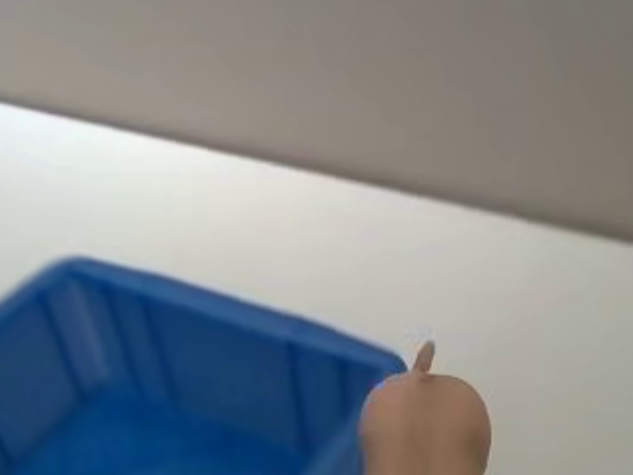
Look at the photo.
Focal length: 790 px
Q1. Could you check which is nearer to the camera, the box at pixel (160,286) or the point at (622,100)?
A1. The box at pixel (160,286)

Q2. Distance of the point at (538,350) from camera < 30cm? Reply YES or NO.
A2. NO

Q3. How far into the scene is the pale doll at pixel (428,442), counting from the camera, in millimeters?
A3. 164mm

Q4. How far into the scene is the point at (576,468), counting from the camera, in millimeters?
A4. 330mm

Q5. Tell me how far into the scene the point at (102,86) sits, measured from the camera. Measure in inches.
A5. 25.6in

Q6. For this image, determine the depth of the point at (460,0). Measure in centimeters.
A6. 46.2cm

